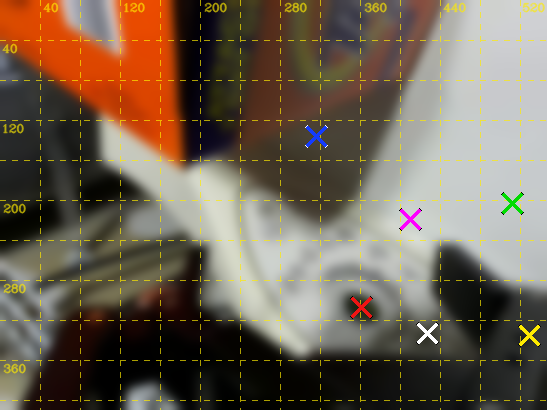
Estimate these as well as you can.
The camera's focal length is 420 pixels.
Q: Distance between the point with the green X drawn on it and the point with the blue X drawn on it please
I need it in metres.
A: About 0.203 metres
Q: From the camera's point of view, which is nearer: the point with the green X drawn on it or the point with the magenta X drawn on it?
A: The point with the green X drawn on it
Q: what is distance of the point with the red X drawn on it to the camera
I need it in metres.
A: About 0.398 metres
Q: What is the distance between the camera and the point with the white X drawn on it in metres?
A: About 0.381 metres
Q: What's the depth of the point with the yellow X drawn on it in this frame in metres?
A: About 0.096 metres
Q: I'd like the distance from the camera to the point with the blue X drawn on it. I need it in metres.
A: About 0.480 metres
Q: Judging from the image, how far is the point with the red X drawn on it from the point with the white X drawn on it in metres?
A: About 0.060 metres
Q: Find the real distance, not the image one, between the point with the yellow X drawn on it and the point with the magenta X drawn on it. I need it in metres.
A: About 0.364 metres
